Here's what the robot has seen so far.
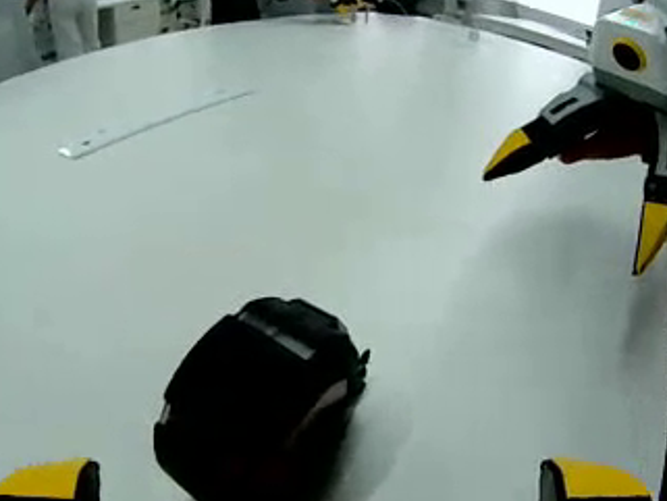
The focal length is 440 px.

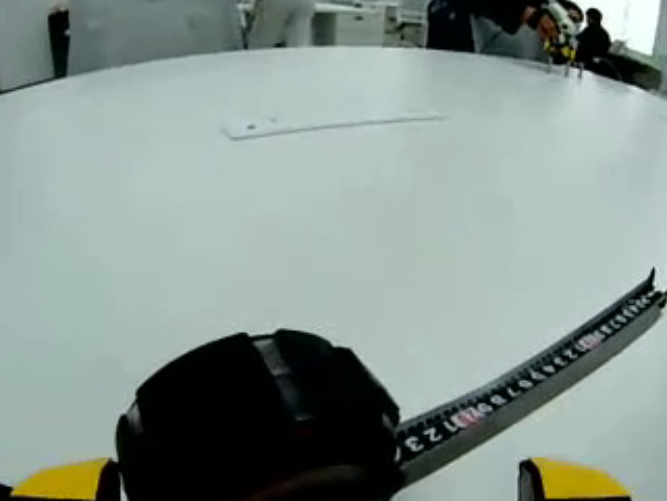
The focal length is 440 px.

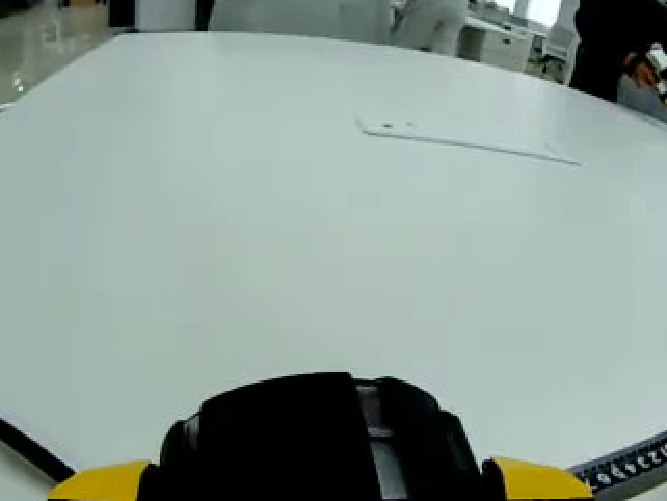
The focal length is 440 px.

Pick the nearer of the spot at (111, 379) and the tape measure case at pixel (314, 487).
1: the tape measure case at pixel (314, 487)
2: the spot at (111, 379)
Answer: 1
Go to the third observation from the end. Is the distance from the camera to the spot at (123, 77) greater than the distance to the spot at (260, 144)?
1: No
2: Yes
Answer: 2
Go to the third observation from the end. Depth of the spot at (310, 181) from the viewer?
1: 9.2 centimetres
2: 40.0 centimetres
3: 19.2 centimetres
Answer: 2
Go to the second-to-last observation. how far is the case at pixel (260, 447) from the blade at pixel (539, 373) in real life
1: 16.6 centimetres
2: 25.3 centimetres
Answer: 1
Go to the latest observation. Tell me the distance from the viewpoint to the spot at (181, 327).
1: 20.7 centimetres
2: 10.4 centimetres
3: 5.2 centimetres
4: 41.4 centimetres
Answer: 1
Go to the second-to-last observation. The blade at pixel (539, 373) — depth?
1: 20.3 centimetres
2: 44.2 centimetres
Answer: 1
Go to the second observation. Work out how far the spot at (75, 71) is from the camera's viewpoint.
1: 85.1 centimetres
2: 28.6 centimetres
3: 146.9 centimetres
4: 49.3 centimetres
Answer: 1
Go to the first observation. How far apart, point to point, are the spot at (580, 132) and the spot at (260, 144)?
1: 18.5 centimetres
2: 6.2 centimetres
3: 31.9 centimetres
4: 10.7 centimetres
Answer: 3
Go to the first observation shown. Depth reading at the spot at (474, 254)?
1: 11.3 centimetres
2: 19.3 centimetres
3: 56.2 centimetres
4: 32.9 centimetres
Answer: 4
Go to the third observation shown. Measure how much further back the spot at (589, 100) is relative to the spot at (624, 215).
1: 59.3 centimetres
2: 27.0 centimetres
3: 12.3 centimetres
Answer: 1
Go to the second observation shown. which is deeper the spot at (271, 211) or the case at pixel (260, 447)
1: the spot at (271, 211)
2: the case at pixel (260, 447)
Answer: 1
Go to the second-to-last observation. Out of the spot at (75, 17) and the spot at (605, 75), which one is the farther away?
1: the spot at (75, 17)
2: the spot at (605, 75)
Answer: 2
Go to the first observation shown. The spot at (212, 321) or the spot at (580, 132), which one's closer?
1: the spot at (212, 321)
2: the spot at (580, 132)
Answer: 1
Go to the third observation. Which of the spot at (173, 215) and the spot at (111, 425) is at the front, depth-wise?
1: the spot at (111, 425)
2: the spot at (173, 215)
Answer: 1
